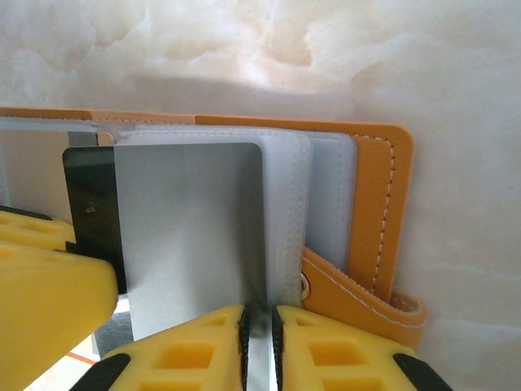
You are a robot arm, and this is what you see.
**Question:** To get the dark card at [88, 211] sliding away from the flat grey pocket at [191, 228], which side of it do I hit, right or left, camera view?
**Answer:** right

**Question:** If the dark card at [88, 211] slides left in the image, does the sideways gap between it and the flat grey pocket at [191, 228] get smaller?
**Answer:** no

